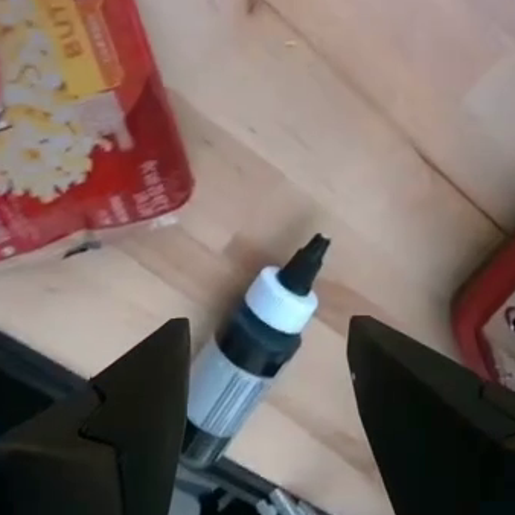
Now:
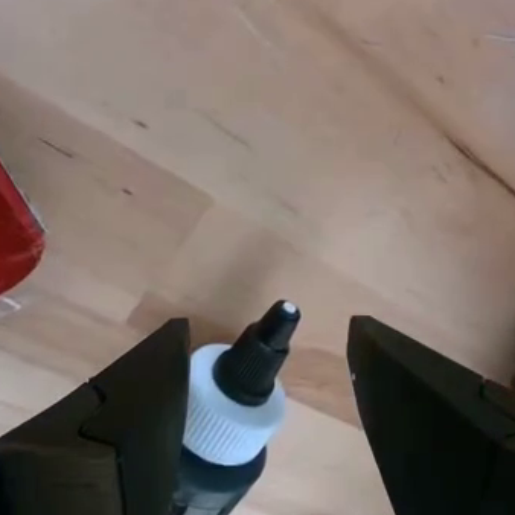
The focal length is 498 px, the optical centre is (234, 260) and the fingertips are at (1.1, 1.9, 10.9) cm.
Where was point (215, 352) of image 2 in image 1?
[276, 268]
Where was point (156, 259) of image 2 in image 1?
[247, 211]
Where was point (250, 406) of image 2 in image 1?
[297, 298]
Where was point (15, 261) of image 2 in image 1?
[182, 193]
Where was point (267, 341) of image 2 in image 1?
[310, 255]
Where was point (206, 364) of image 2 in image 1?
[272, 272]
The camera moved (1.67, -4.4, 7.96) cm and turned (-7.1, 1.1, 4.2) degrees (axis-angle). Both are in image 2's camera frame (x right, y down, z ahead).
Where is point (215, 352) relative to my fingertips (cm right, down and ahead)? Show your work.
Match in image 1: (276, 268)
Lens distortion: small
With the camera's turn undone = (276, 268) rotated by (7.1, -1.1, -4.2) degrees = (265, 203)
Disparity in y = 203 − 352 = -149 px
Pixels from centre = 203 − 260 = -57 px
Depth = (focal length × move down − pixels from centre × move ahead) ÷ disparity = (498 × (-4.4) − (-57) × 7.96) ÷ (-149) = (-2191.2 − (-453.72)) ÷ (-149) = -1737.48 ÷ (-149) = 11.7 cm
Right of the camera = (x − centre x) × depth ÷ focal length = (215 − 234) × 11.7 ÷ 498 = -0.4 cm
Down from the camera = (y − centre y) × depth ÷ focal length = (352 − 260) × 11.7 ÷ 498 = 2.2 cm
Offset = (right, down, depth) − fingertips = (-0.4, 2.2, 11.7) − (1.1, 1.9, 10.9) = (-1.5, 0.3, 0.8) cm
If I closed now, would that point be between the fingertips? maybe
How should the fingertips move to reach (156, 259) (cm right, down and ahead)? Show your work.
Match in image 1: (247, 211)
Lens distortion: small
With the camera's turn undone = (247, 211) rotated by (7.1, -1.1, -4.2) degrees = (232, 147)
Disparity in y = 147 − 259 = -112 px
Pixels from centre = 147 − 260 = -113 px
Depth = (focal length × move down − pixels from centre × move ahead) ÷ disparity = (498 × (-4.4) − (-113) × 7.96) ÷ (-112) = (-2191.2 − (-899.48)) ÷ (-112) = -1291.72 ÷ (-112) = 11.5 cm
Right of the camera = (x − centre x) × depth ÷ focal length = (156 − 234) × 11.5 ÷ 498 = -1.8 cm
Down from the camera = (y − centre y) × depth ÷ focal length = (259 − 260) × 11.5 ÷ 498 = 0.0 cm
Offset = (right, down, depth) − fingertips = (-1.8, 0.0, 11.5) − (1.1, 1.9, 10.9) = (-2.9, -1.9, 0.6) cm
If I closed now, would that point be between the fingertips? maybe
